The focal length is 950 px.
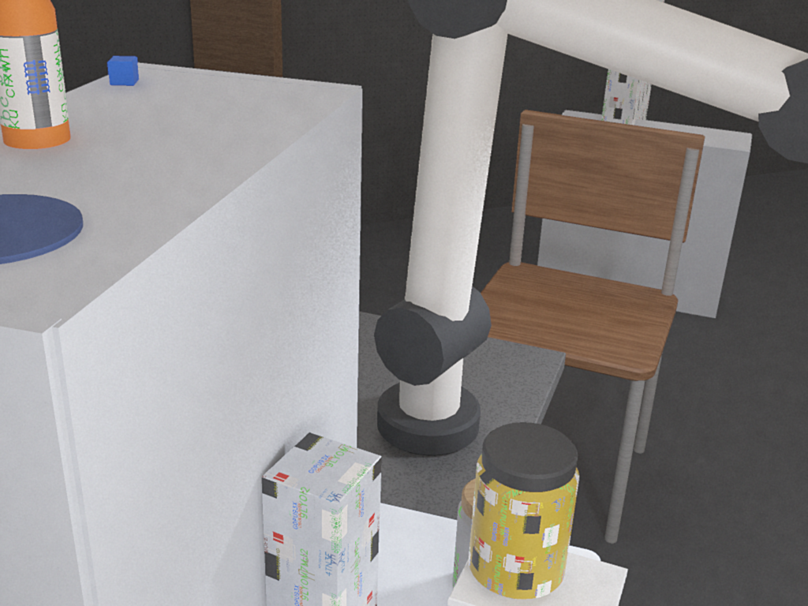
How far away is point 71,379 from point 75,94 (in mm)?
431

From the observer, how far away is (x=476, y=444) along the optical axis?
115.5 centimetres

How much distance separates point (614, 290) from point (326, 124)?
63.43 inches

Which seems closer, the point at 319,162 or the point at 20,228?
the point at 20,228

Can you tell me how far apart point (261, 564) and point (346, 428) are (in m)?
0.226

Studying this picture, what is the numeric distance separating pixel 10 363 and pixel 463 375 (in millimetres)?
882

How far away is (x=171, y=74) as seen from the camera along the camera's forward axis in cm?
89.8

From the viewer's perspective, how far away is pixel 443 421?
3.722ft

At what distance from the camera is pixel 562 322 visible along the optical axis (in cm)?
213.9

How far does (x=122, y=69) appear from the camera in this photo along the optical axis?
0.848m

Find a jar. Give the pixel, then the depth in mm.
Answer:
(523,510), 658 mm

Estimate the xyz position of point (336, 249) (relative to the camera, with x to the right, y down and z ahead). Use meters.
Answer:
(-0.062, -0.049, 0.873)

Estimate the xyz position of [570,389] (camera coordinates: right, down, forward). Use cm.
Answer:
(48.3, 25.0, 275.9)

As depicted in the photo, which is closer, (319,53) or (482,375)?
(482,375)

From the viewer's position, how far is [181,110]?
2.603ft

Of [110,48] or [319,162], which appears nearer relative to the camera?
[319,162]

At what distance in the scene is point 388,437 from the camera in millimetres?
1143

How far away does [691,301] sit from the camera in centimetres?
319.0
